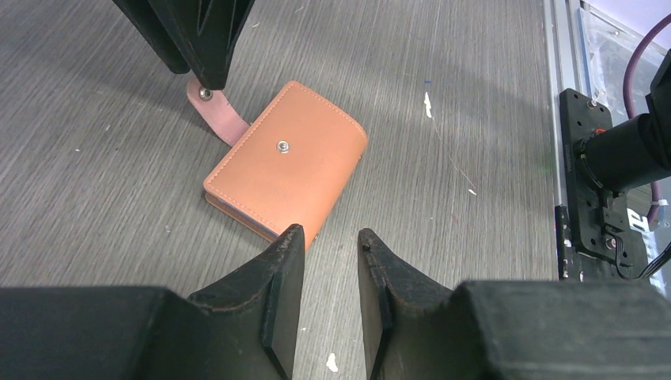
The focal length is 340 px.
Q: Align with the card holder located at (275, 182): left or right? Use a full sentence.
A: To grasp the card holder located at (275, 182), the jaws have to slide left.
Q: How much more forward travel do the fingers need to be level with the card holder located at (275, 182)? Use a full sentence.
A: For the fingertips to be even with the card holder located at (275, 182), the arm must advance 6.2 centimetres.
